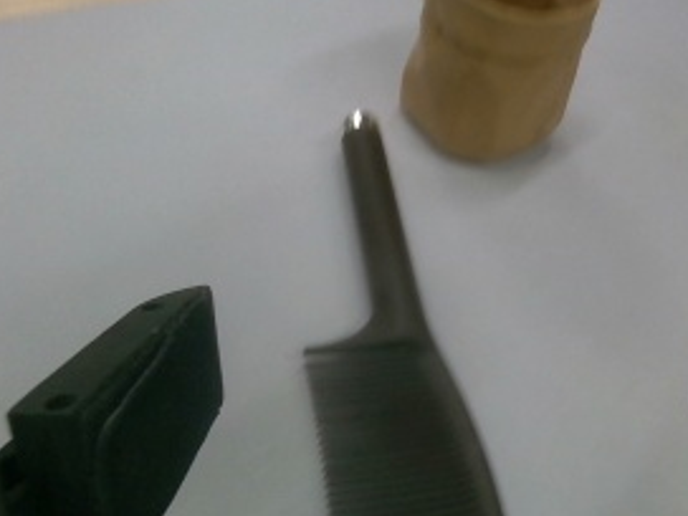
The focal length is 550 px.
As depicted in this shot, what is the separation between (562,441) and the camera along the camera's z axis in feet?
0.620

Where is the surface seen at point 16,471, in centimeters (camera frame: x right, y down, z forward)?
(-3.6, 2.4, 6.4)

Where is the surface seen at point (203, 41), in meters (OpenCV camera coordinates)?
(-0.078, -0.123, 0.325)

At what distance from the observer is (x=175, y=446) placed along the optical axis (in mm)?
79

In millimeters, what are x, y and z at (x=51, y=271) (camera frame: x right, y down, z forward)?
(-105, 5, 211)

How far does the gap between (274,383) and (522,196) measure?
0.528ft

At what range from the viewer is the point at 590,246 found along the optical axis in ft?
0.845

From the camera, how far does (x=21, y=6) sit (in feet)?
1.166

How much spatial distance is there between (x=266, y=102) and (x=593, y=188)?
18.1cm

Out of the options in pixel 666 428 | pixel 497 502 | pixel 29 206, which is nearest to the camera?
pixel 497 502

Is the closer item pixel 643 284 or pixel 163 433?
pixel 163 433

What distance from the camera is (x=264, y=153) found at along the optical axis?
270 millimetres

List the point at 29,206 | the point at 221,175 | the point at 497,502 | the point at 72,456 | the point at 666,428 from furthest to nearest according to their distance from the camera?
the point at 221,175
the point at 29,206
the point at 666,428
the point at 497,502
the point at 72,456

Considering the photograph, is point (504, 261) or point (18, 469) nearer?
point (18, 469)

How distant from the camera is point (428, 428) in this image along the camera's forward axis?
7.22 inches

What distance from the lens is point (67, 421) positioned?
6.1 centimetres

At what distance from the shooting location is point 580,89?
35.6 cm

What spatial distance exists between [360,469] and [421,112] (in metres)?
0.168

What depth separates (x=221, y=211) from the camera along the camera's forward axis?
0.790 feet

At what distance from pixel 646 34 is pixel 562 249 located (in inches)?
11.42

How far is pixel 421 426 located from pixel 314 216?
0.106m

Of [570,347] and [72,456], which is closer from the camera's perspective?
[72,456]

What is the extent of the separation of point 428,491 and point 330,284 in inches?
3.48
